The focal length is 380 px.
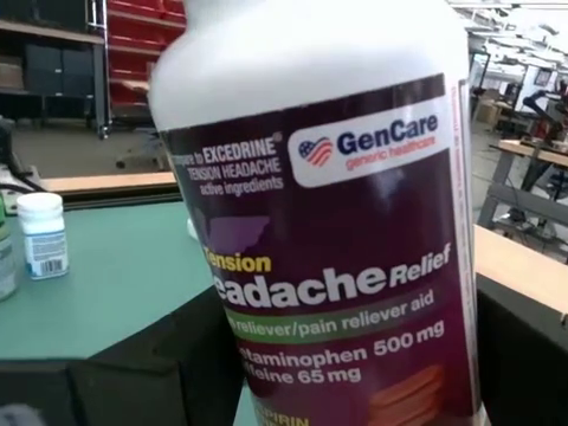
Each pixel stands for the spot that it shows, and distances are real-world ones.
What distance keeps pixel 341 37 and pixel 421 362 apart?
0.055 metres

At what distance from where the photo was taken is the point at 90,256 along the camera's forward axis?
46.8 cm

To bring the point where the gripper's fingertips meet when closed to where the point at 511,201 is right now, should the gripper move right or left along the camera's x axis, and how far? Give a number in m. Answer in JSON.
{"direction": "right", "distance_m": 1.407}

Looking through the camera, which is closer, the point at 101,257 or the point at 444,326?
the point at 444,326

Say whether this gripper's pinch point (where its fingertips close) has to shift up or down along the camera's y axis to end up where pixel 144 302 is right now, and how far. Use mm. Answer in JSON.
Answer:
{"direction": "down", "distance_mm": 73}

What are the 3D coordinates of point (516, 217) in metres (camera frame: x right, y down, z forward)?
(1.551, 0.027, 2.431)

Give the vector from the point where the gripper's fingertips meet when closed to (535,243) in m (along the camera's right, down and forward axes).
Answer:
(1.648, 0.181, 2.296)

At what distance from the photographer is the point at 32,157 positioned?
293.1cm

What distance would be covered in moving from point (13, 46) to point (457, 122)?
164.47 inches

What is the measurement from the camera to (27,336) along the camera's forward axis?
0.343 metres

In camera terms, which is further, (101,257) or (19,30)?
(19,30)

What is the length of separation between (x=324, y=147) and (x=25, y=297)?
430 mm

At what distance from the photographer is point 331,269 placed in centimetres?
6.0

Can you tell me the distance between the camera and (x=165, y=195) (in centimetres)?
66.0

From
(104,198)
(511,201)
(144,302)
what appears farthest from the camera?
(511,201)

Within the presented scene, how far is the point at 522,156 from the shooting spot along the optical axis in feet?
7.750

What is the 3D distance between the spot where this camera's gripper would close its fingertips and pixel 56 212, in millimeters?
401

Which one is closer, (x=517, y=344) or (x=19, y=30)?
(x=517, y=344)

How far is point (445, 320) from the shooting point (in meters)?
0.066

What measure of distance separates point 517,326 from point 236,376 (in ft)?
0.190

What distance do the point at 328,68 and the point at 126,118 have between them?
3952 mm

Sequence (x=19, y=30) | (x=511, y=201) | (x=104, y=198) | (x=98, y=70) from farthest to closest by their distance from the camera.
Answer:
(x=98, y=70), (x=19, y=30), (x=511, y=201), (x=104, y=198)

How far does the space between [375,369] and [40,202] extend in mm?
436

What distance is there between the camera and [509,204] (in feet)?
7.523

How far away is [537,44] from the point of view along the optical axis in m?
3.859

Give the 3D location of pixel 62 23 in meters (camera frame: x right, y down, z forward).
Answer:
(-1.855, -1.595, 3.340)

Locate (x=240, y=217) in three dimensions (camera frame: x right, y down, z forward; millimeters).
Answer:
(-7, 1, 61)
